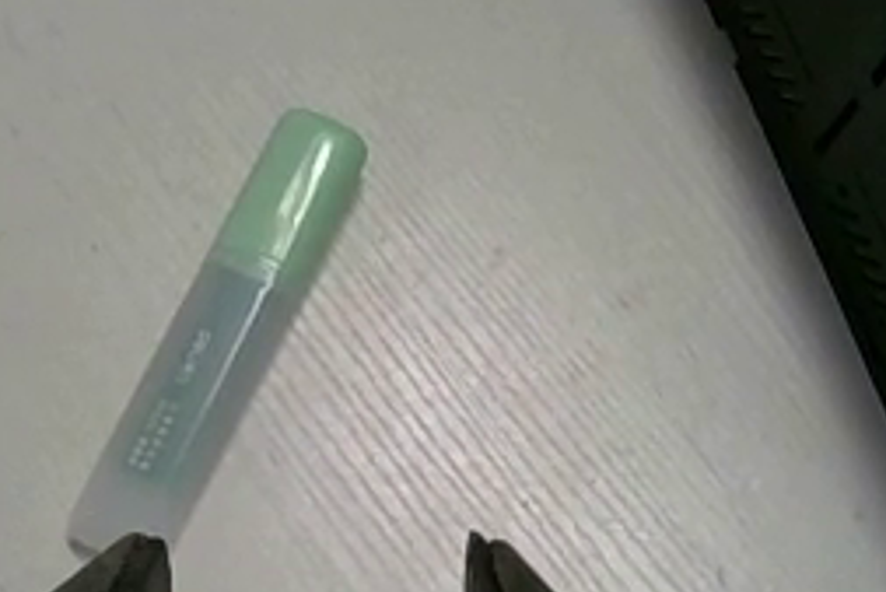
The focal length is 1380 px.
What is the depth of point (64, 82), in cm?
35.5
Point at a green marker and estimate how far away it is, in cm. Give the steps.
Pixel: (295, 197)
Edge pixels: (177, 319), (267, 366)
Size in pixels = sqrt((267 - 177)^2 + (366 - 319)^2) = 102 px
Physical size ≈ 2.4 cm
Depth = focal length * physical size / size in pixels = 1380 * 2.4 / 102 = 32.5 cm
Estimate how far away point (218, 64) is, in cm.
35.7
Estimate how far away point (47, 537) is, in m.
0.326
